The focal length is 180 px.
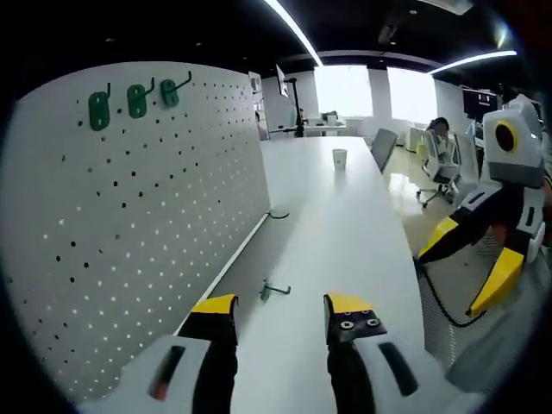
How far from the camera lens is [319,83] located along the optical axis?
4.602 metres

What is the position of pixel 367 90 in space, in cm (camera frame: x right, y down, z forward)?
(269.8, -365.9, 416.6)

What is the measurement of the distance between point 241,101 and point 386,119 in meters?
5.901

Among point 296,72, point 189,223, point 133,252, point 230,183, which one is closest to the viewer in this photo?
point 133,252

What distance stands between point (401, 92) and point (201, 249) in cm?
642.7

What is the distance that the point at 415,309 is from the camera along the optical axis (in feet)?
0.617

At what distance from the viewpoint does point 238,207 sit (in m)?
0.364

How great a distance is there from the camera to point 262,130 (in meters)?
2.230

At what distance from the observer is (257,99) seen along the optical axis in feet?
12.960

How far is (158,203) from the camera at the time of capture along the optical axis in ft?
0.623

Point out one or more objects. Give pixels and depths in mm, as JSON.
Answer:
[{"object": "white table", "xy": [345, 233], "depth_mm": 383}, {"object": "paper cup", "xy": [339, 159], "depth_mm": 755}, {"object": "loose green hook assembly", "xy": [266, 294], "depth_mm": 273}, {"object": "white pegboard mounting plate", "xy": [147, 216], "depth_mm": 175}]

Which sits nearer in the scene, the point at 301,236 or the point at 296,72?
the point at 301,236

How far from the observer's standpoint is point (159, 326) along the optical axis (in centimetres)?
17.4

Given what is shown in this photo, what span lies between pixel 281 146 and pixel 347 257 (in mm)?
1321

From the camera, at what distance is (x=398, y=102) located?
156.62 inches

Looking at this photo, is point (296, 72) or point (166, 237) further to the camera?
point (296, 72)

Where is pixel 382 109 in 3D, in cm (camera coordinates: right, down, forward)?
(317.5, -311.5, 430.2)

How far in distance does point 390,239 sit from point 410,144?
524.5cm
